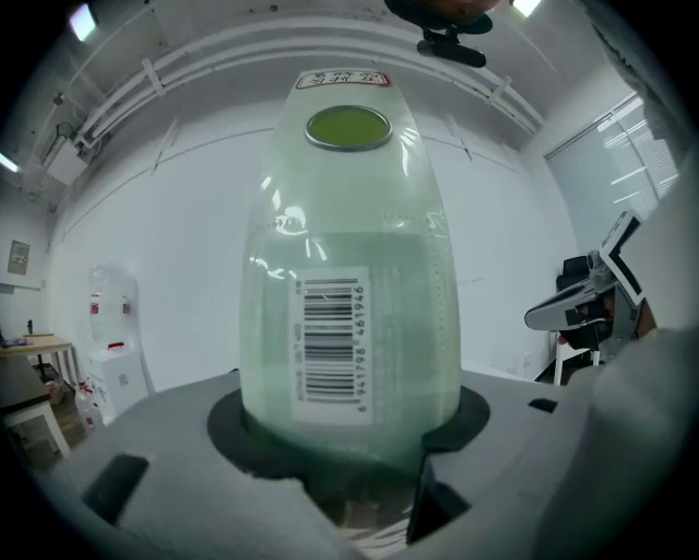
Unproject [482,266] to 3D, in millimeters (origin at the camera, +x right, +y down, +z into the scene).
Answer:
(822, -78, 863)

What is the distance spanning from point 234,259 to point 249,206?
0.28 metres

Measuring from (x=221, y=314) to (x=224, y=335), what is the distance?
9.6 cm

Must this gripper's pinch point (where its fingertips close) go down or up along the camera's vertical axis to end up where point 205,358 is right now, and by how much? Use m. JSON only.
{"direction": "down", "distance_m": 0.326}

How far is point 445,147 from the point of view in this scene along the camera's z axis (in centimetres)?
97.0

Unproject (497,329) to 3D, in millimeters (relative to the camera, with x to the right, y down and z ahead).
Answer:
(957, 330, 833)

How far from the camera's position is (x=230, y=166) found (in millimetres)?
719

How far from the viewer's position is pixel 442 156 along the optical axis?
0.94 meters

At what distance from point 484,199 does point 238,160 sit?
65.38 inches

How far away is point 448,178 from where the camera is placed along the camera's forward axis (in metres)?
0.92

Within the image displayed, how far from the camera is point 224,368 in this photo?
0.60 meters

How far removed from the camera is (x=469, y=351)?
785 millimetres

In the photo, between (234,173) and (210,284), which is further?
(234,173)

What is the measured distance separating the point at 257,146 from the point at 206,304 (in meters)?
0.94

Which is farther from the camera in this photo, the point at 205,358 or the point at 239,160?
the point at 239,160

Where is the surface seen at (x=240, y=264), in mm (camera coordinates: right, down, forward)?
(-500, -68, 676)

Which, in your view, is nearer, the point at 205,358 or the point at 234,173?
the point at 205,358

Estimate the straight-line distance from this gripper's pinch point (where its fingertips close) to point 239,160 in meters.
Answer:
1.17

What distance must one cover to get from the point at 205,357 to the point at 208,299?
0.927 ft

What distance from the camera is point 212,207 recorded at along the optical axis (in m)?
0.68

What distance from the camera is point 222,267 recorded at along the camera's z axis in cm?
65.9

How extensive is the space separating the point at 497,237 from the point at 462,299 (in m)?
0.59

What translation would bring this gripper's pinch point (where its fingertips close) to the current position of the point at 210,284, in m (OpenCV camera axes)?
(-0.664, -0.025, 0.530)

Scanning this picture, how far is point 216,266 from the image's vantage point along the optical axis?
2.148 feet
